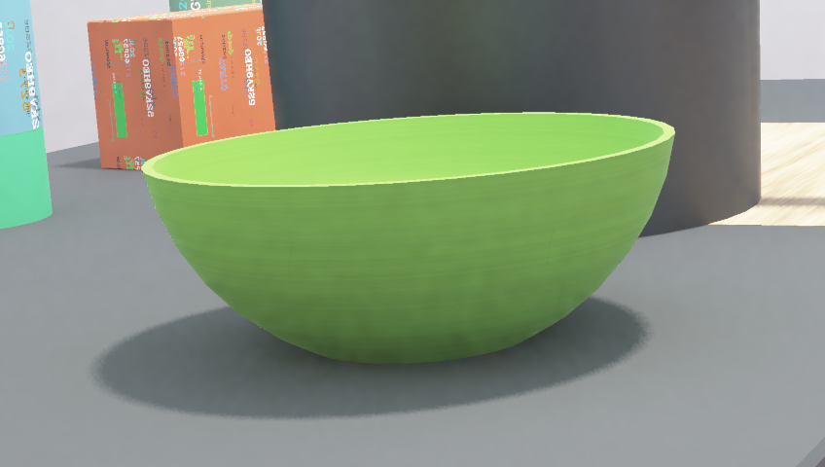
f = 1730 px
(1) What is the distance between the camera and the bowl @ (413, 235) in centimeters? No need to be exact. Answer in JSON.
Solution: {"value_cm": 42}
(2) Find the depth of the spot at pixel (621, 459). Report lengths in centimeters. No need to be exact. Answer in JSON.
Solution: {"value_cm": 37}
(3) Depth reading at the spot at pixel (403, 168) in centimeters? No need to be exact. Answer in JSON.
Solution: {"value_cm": 56}
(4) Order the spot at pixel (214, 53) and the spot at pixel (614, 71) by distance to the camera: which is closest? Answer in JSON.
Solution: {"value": "spot at pixel (614, 71)"}
